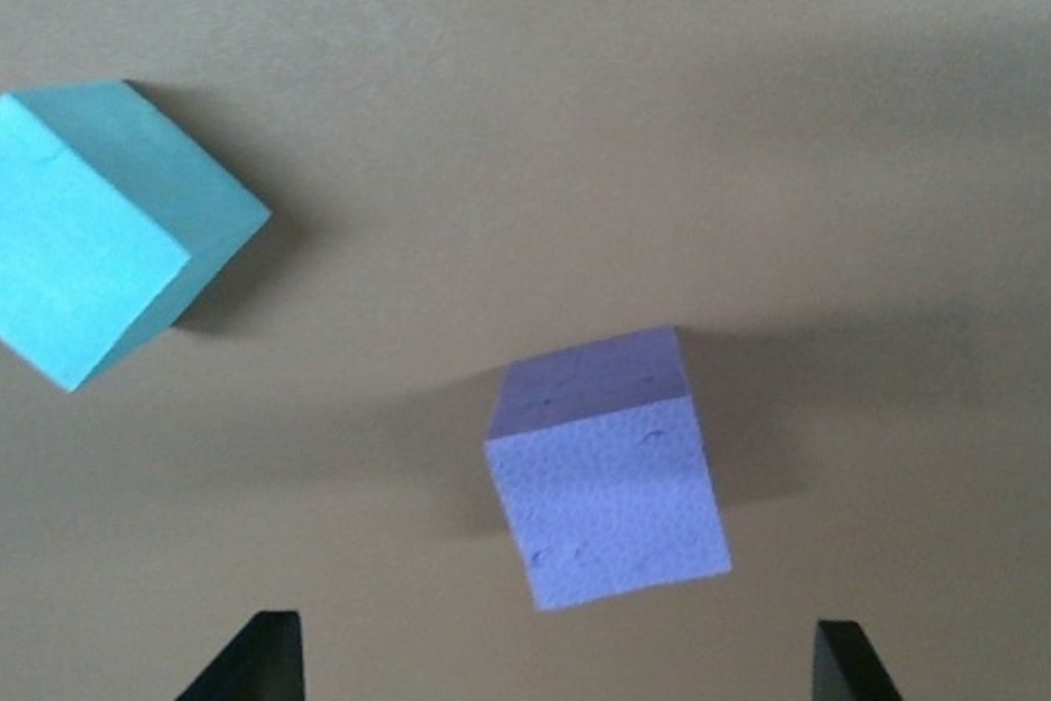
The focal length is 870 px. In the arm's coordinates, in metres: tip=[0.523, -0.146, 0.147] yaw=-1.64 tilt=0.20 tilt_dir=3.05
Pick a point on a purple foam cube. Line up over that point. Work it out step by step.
Purple foam cube: pixel (594, 437)
Where the gripper would land: (579, 455)
Error right in the picture ≈ 0.005 m
Error up in the picture ≈ 0.005 m
Picture right, in the arm's axes = (cos(yaw), sin(yaw)) = (cos(-1.64), sin(-1.64)) = (-0.069, -0.998)
Picture up, in the arm's axes = (-sin(yaw), cos(yaw)) = (0.998, -0.069)
Move = error right × picture right + error up × picture up = 0.005 × (-0.069, -0.998) + 0.005 × (0.998, -0.069) = (0.005, -0.005) m
Goal = tip + move = (0.523, -0.146) + (0.005, -0.005) = (0.528, -0.151) m
Distance to move = √(0.005² + (-0.005)²) = 0.007 m
Lined up before moving (within 0.02 m)? 0.007 < 0.02, so yes
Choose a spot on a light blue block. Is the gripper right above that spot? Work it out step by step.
Light blue block: pixel (77, 222)
Where the gripper would land: (579, 455)
Error right in the picture ≈ -0.133 m
Error up in the picture ≈ 0.072 m
Picture right, in the arm's axes = (cos(yaw), sin(yaw)) = (cos(-1.64), sin(-1.64)) = (-0.069, -0.998)
Picture up, in the arm's axes = (-sin(yaw), cos(yaw)) = (0.998, -0.069)
Move = error right × picture right + error up × picture up = -0.133 × (-0.069, -0.998) + 0.072 × (0.998, -0.069) = (0.081, 0.128) m
Goal = tip + move = (0.523, -0.146) + (0.081, 0.128) = (0.604, -0.018) m
Distance to move = √(0.081² + 0.128²) = 0.151 m
Lined up (within 0.02 m)? 0.151 ≥ 0.02, so no
